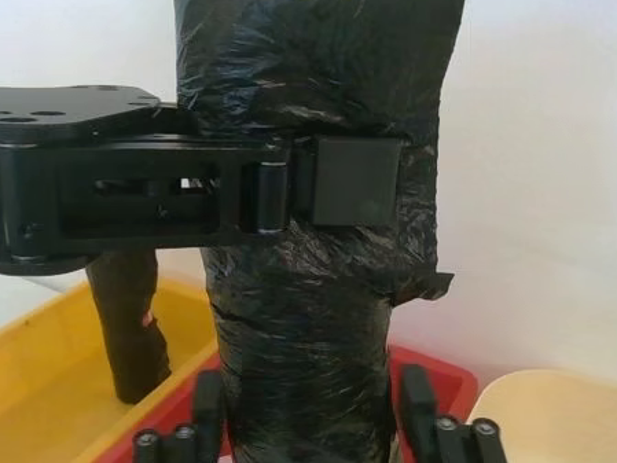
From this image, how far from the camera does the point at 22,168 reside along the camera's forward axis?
0.084 metres

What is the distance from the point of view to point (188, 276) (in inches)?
19.89

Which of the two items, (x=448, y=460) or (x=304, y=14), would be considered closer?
(x=304, y=14)

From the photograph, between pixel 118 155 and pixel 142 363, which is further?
pixel 142 363

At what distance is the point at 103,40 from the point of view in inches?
17.73

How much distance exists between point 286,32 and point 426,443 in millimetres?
108

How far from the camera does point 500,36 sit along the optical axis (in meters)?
0.313

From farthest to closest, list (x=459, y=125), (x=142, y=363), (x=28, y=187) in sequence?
(x=142, y=363) > (x=459, y=125) > (x=28, y=187)

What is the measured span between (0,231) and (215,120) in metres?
0.045

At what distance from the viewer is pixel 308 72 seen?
10.4 centimetres

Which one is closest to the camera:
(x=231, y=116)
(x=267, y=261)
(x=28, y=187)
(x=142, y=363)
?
(x=28, y=187)

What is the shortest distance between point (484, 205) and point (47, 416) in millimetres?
376

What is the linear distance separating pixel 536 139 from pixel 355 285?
9.17 inches

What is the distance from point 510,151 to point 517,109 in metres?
0.025

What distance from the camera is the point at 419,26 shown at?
0.117m

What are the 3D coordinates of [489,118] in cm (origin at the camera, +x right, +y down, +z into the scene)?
(10.8, -6.7, 33.2)

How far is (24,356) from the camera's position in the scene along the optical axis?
437mm

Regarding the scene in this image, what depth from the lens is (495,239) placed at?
0.357 metres

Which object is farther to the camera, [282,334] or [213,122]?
[282,334]

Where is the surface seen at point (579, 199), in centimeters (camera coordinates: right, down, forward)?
(15.9, -1.8, 32.5)

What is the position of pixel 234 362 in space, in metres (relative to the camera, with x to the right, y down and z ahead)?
(-0.020, 0.035, 0.143)

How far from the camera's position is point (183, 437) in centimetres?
14.0

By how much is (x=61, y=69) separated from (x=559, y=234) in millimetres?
431
